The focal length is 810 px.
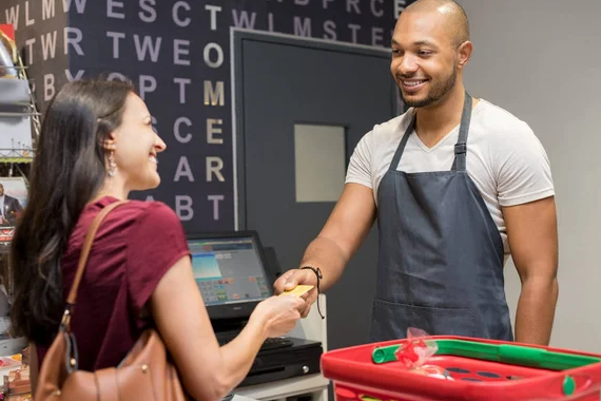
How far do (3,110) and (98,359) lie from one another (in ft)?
6.56

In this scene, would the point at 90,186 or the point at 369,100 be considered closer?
the point at 90,186

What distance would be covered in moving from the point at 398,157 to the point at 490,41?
2182mm

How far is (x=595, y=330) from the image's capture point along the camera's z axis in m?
3.76

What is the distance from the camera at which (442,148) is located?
7.46 feet

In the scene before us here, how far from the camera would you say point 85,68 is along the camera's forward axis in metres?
3.20

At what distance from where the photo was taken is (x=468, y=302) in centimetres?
216

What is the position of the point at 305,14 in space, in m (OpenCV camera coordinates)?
(0.02, -0.92, 3.97)

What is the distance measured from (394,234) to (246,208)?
4.88ft

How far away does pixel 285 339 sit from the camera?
321 cm

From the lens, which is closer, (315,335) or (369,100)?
(315,335)

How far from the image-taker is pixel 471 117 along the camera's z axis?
2.27m

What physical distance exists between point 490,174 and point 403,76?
14.4 inches

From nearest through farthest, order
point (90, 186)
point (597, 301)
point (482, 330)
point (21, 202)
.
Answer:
1. point (90, 186)
2. point (482, 330)
3. point (21, 202)
4. point (597, 301)

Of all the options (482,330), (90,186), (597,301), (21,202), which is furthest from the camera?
(597,301)

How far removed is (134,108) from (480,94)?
310 cm

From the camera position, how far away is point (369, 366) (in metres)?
1.21

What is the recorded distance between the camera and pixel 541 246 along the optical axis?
2075 mm

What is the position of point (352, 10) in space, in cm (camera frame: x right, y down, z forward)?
(27, -98, 418)

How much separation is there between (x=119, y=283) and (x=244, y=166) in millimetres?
2346

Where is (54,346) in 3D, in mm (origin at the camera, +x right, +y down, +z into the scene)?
(-415, 246, 1360)

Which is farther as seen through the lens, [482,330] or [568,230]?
[568,230]

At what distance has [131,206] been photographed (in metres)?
1.39
